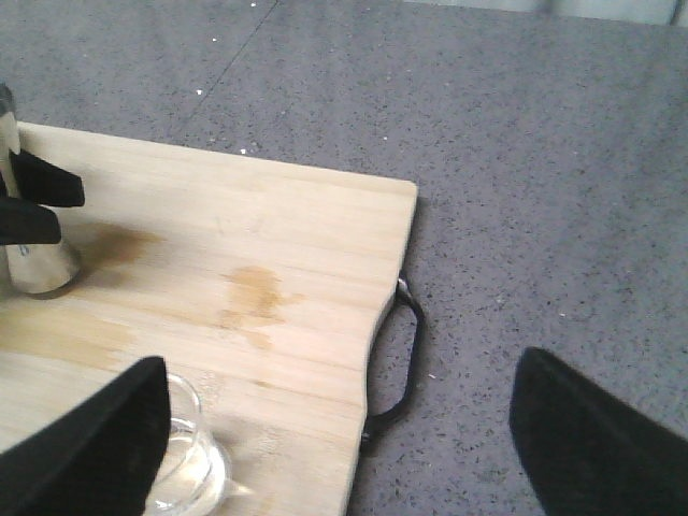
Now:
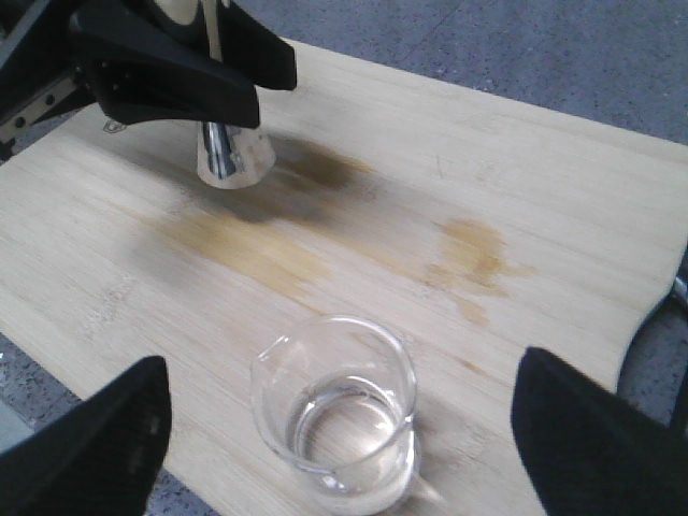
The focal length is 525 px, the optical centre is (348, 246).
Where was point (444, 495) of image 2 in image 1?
[252, 487]
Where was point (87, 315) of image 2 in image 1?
out of view
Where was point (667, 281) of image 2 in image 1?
[392, 283]
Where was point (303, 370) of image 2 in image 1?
hidden
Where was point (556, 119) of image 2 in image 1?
[306, 172]
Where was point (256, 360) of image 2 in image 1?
hidden
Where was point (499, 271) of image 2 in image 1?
[277, 303]
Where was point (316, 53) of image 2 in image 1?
[95, 138]
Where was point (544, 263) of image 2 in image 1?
[309, 289]
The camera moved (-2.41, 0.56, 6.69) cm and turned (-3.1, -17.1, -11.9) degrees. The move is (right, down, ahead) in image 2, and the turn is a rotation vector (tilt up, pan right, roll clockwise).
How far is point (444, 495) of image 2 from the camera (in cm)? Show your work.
Match in image 1: (252, 487)
Lens distortion: small
With the camera's turn undone = (252, 487) rotated by (3.1, 17.1, 11.9) degrees = (367, 441)
Disparity in x = 367 - 444 = -77 px
Pixels from centre = 367 - 348 = 19 px
Depth = (focal length * move right - pixels from centre * move ahead) / disparity = (525 * (-2.41) - 19 * 6.69) / (-77) = (-1265.25 - 127.11) / (-77) = -1392.36 / (-77) = 18.1 cm
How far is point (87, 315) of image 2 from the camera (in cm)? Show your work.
Match in image 1: out of view, so can't triangulate
Depth by eye ≈ 26.3 cm
